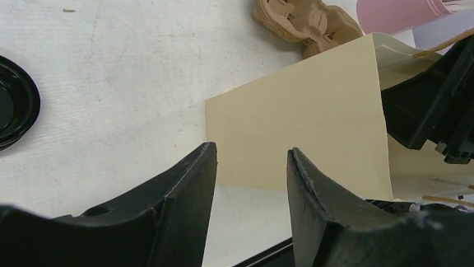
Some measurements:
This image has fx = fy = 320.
Is the black lid near [19, 92] leftward or rightward of the gripper?
Answer:
Left.
How deep is the black lid near [19, 92] relative to the fingertips, in the gripper's pointing direction?
Answer:
About 12.0 cm.
